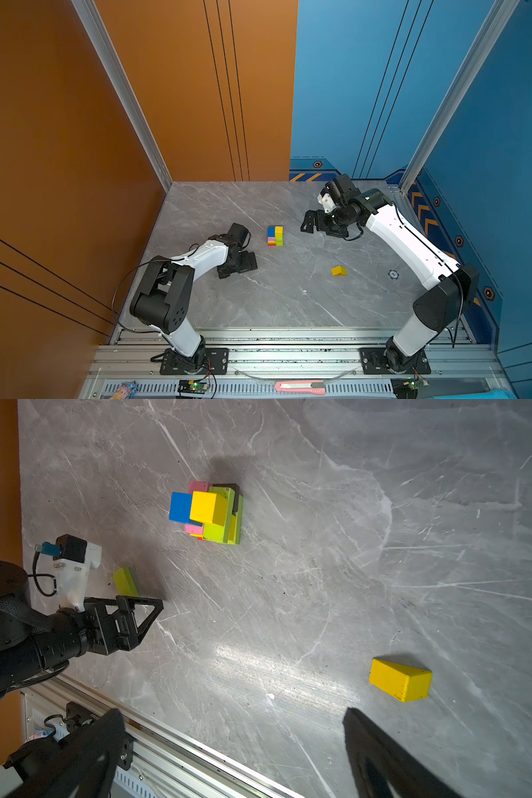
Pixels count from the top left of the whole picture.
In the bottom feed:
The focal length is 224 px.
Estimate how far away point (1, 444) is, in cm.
49.3
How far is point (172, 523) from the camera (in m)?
0.355
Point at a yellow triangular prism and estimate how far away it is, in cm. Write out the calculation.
Location: (400, 679)
Edges: (393, 696), (404, 664)
Span in the image = sqrt((404 - 393)^2 + (696 - 664)^2) = 34 px
Physical span ≈ 3.4 cm
Distance = focal length * physical span / span in the image = 224 * 3.4 / 34 = 22.4 cm
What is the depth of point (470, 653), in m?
0.225
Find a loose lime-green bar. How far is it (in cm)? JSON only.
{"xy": [126, 581], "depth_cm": 38.9}
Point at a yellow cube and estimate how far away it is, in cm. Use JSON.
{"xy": [208, 508], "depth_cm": 24.3}
